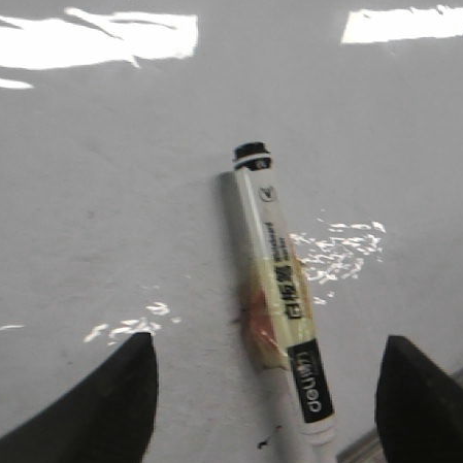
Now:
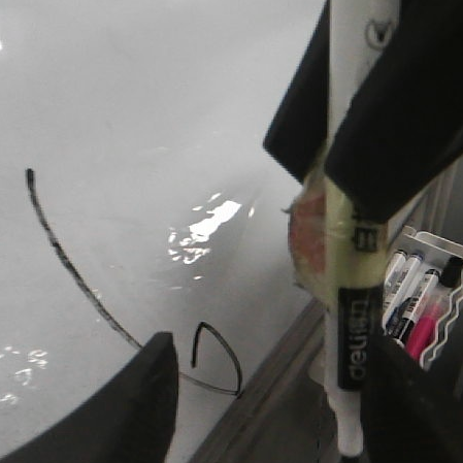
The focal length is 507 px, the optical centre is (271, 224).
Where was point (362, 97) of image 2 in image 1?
moved
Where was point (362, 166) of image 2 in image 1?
moved
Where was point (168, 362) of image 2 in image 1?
on the gripper
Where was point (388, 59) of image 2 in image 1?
moved
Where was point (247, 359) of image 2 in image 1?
hidden
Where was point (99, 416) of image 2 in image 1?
on the gripper
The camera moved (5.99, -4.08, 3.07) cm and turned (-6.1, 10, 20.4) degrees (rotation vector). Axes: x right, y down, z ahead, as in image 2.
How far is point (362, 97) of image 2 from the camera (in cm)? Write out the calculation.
Match in image 1: it moved, so can't triangulate
Estimated depth: about 11.1 cm
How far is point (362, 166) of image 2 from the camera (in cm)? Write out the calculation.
Match in image 1: it moved, so can't triangulate
Estimated depth: about 11.3 cm
